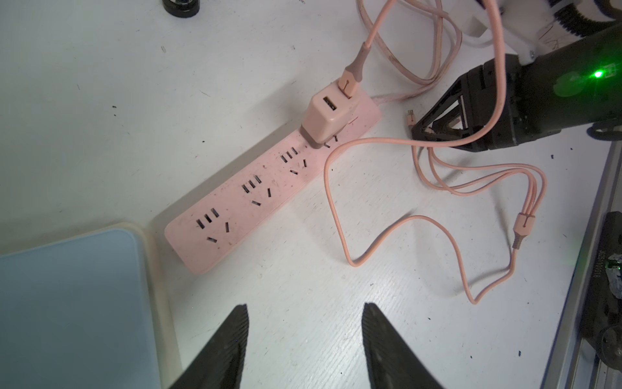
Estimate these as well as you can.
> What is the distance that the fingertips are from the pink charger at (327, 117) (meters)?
From the fingertips, the distance to the pink charger at (327, 117) comes to 0.125 meters.
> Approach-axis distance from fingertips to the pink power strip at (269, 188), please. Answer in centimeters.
Measured along the approach axis, the fingertips are short of the pink power strip at (269, 188) by 10.4 centimeters.
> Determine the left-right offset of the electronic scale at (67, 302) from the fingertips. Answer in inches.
The lateral move that lines the hand up with the electronic scale at (67, 302) is 5.7 inches to the left.
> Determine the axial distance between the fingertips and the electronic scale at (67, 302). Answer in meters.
Along where the gripper points, the separation between its tips and the electronic scale at (67, 302) is 0.027 meters.
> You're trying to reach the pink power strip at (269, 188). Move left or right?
To center on the pink power strip at (269, 188), the arm must translate left.
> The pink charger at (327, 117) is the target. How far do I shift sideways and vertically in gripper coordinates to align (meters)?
The alignment correction needed for the pink charger at (327, 117) in the gripper's own frame is 0.015 meters to the right and 0.060 meters up.
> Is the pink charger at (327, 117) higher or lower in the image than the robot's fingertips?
The pink charger at (327, 117) is higher in the image.
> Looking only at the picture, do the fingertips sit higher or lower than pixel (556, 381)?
In the picture, the fingertips appear higher than pixel (556, 381).
